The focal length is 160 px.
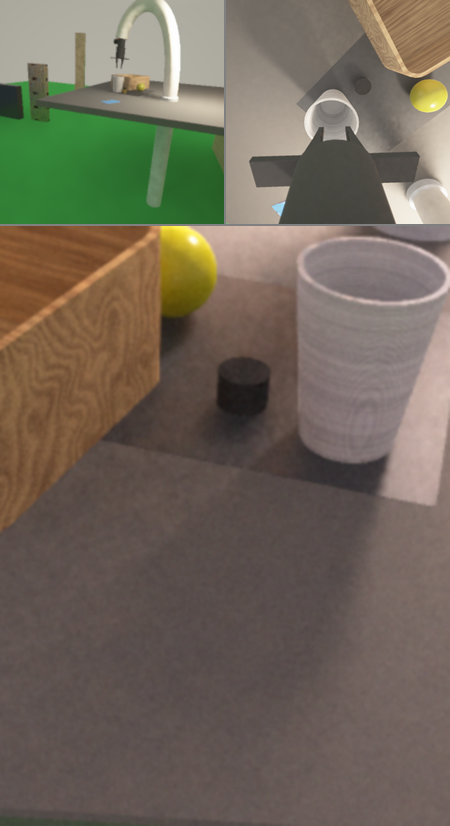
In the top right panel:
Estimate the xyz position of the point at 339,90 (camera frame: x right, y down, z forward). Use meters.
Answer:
(0.003, -0.041, 0.300)

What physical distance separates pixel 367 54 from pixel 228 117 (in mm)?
296

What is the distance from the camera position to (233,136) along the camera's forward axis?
334 millimetres

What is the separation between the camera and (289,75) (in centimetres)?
28.9

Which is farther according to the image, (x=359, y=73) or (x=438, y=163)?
(x=438, y=163)

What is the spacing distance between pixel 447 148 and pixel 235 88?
454mm

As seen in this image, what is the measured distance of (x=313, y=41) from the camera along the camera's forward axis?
0.269 m

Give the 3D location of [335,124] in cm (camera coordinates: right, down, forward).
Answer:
(-0.5, 2.2, 27.9)

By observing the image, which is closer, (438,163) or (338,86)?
(338,86)

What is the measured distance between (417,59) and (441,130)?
172mm

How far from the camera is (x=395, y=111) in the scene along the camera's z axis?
0.317m

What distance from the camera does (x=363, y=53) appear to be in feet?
0.907

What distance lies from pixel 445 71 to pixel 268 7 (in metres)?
0.322

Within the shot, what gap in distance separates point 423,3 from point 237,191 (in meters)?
0.548

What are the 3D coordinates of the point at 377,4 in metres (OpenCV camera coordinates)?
(0.061, -0.169, 0.248)

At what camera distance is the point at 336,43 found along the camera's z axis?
27.0cm

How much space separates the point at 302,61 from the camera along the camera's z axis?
0.280 m

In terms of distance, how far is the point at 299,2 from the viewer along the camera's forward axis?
0.815 ft

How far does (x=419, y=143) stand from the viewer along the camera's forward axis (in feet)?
1.132

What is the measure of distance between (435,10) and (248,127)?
1.305 feet
